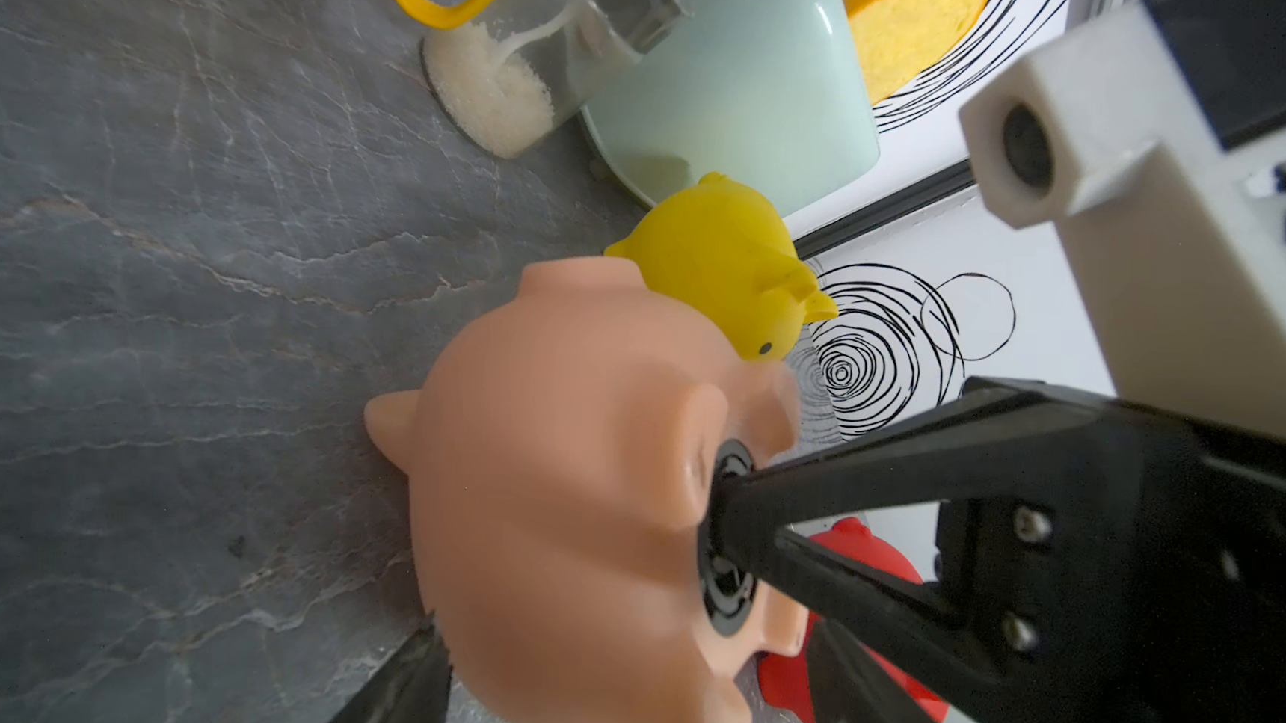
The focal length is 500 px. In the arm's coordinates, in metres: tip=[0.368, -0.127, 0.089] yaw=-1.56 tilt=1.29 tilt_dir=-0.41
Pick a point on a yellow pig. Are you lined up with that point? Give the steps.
Yellow pig: at (720, 265)
Spot straight below the gripper: (553, 644)
Offset right in the picture: about 0.099 m
Offset up in the picture: about 0.172 m
Picture right, in the arm's axes = (cos(yaw), sin(yaw)) = (cos(-1.56), sin(-1.56)) = (0.011, -1.000)
Picture up, in the arm's axes = (-sin(yaw), cos(yaw)) = (1.000, 0.011)
Move = offset right * picture right + offset up * picture up = 0.099 * (0.011, -1.000) + 0.172 * (1.000, 0.011) = (0.173, -0.097) m
New position = tip + move = (0.368, -0.127) + (0.173, -0.097) = (0.541, -0.224) m
Length of the move = sqrt(0.173^2 + (-0.097)^2) = 0.198 m
Lined up (within 0.02 m)? 0.198 >= 0.02, so no
